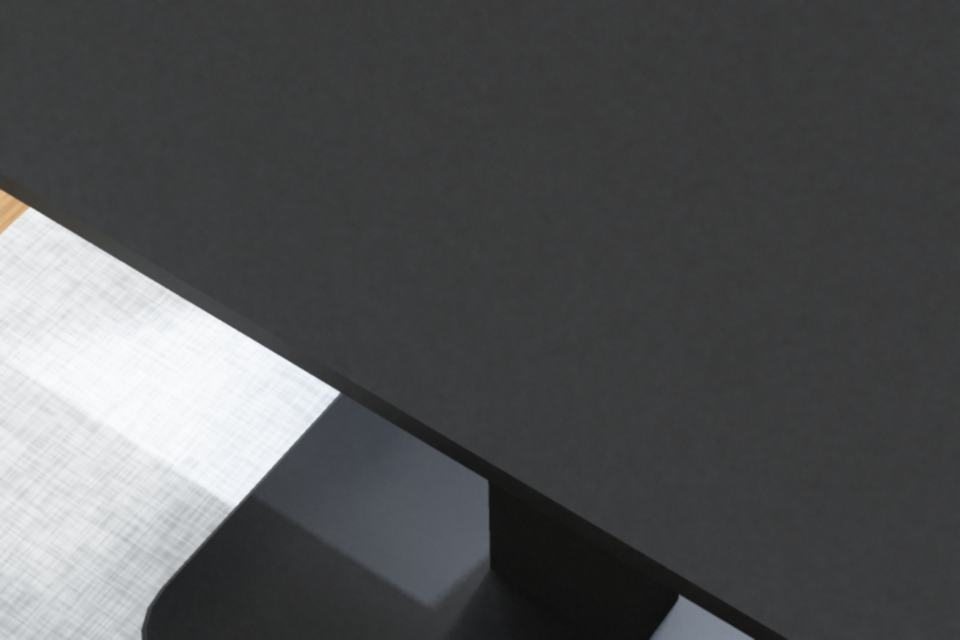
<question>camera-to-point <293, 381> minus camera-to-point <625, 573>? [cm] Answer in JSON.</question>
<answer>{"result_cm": 11.2}</answer>
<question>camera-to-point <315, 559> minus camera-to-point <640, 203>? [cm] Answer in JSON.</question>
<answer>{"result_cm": 20.1}</answer>
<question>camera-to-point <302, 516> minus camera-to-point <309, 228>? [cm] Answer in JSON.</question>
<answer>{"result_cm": 11.5}</answer>
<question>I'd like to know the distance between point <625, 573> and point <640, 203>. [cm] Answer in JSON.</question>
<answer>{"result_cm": 17.4}</answer>
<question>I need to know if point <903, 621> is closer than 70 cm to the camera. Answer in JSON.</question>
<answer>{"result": true}</answer>
